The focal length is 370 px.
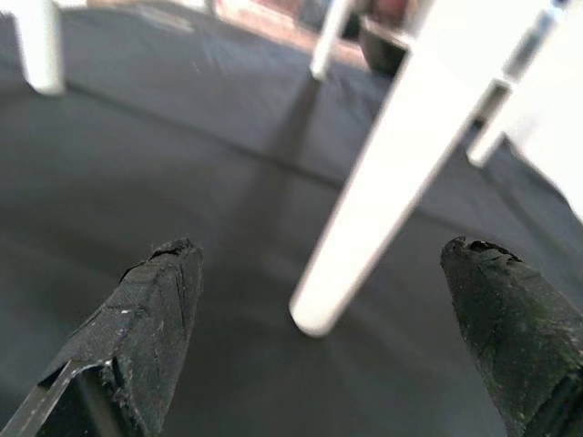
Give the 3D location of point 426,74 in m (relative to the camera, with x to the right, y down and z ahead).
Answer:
(0.043, -0.046, 0.122)

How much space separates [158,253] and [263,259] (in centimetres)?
16.8

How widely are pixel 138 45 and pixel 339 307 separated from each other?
516 millimetres

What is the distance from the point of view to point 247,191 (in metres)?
0.322

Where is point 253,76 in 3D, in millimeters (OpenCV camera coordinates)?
(-66, -219, 589)

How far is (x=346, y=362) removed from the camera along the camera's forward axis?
207 millimetres

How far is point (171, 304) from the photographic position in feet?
0.259

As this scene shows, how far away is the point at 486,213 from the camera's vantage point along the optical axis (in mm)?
445

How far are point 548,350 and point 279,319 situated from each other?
168mm

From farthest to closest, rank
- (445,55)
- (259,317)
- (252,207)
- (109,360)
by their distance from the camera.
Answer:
(252,207) → (259,317) → (445,55) → (109,360)

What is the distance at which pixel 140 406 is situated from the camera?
64 mm

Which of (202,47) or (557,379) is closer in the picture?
(557,379)

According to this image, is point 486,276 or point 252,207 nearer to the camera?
point 486,276

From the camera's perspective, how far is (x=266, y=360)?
192mm

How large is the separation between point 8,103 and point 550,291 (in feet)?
1.312

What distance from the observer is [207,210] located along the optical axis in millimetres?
282

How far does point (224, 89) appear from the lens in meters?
0.507

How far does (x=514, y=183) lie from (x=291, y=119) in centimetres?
35.7

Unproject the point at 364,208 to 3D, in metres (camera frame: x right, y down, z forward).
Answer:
(0.030, -0.002, 0.157)

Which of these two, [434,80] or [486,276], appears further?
[434,80]

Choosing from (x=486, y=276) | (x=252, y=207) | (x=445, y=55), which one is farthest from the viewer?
(x=252, y=207)

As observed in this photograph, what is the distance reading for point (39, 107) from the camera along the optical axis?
1.071 ft

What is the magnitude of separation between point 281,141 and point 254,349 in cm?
27.8
